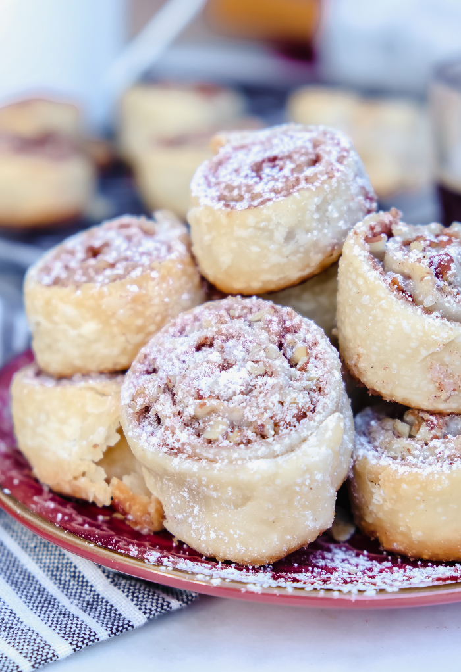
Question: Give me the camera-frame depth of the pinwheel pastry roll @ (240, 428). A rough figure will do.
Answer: It's roughly 0.20 m from the lens.

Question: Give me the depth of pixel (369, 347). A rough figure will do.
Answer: It's roughly 0.21 m from the lens.

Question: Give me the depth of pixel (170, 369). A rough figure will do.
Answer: It's roughly 0.22 m from the lens.

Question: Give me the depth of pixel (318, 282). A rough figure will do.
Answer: It's roughly 0.24 m from the lens.

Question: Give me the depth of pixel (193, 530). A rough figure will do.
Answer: It's roughly 0.21 m from the lens.

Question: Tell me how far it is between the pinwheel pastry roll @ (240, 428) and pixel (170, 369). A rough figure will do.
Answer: roughly 0.02 m

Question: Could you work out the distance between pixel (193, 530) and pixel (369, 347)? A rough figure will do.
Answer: I get 0.05 m.

